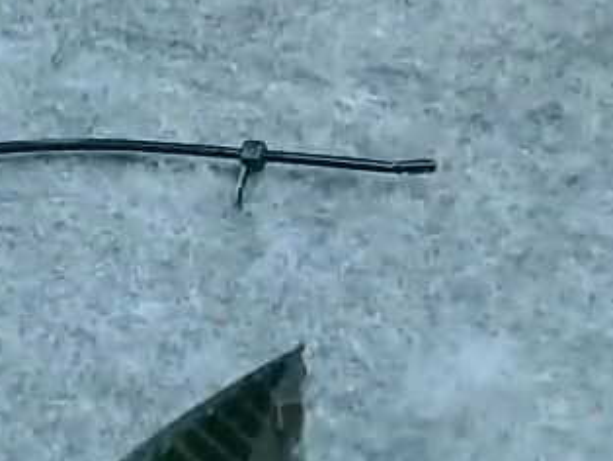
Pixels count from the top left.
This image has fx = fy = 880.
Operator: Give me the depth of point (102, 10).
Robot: 18.3 centimeters
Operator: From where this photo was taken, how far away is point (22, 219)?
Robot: 17.5 centimeters
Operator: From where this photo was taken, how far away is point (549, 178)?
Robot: 16.0 centimeters
